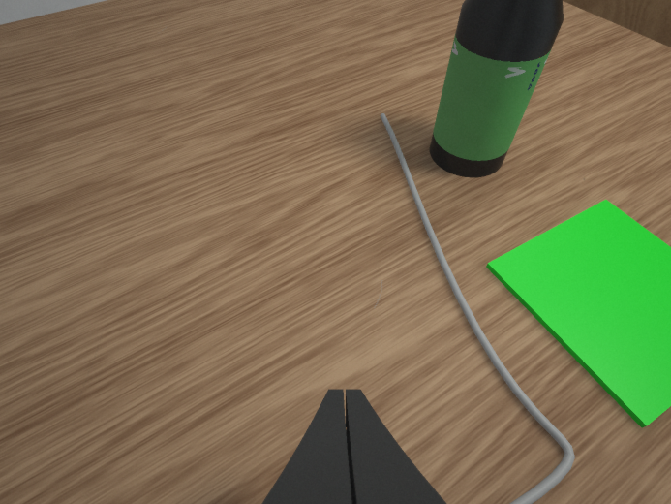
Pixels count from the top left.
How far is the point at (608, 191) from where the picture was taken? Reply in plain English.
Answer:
Roughly 26.2cm.
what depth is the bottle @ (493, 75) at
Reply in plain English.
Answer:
The bottle @ (493, 75) sits about 21.3cm away.
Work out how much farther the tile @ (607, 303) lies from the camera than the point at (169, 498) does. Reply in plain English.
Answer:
Approximately 4.7cm.
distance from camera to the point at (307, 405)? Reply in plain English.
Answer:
The point at (307, 405) sits about 18.3cm away.
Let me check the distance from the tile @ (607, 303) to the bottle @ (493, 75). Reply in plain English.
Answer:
I'd say 13.4cm.
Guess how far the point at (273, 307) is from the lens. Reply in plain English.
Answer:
Somewhere near 21.3cm.
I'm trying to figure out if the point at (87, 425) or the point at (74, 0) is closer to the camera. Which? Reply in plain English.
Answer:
The point at (87, 425) is the nearer one.
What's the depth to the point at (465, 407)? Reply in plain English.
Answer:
18.2cm, roughly.
